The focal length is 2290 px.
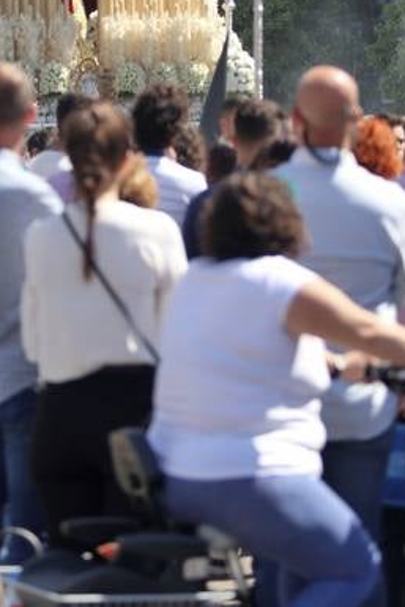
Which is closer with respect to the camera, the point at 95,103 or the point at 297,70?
the point at 95,103

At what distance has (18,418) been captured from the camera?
7.07 meters

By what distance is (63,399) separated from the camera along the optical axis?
21.3 ft

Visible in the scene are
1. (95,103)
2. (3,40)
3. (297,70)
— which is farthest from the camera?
(297,70)

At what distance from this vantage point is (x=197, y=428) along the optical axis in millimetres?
5857

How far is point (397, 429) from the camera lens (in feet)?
23.2

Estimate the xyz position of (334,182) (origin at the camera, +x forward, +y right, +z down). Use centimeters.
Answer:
(678, 39, -36)

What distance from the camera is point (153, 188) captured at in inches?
264

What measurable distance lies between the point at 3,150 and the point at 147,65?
15.4 metres

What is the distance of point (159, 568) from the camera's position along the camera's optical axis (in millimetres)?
5964

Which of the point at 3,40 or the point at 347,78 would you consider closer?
the point at 347,78

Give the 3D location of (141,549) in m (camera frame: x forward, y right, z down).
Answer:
(5.88, -0.16, 0.62)

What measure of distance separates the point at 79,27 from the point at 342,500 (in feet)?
53.7

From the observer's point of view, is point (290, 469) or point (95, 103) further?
point (95, 103)

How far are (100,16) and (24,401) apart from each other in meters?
16.2

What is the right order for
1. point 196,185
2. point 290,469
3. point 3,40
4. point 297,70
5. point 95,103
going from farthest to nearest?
1. point 297,70
2. point 3,40
3. point 196,185
4. point 95,103
5. point 290,469

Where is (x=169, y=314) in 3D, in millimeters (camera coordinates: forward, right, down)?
(5982, -86, 29)

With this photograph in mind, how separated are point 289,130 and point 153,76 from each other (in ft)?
45.9

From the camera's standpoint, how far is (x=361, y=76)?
4675 centimetres

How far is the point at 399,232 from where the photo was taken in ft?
22.2

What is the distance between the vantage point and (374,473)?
6.72 metres

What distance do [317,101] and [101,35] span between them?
16.0 m

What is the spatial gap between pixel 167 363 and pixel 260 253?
370 millimetres
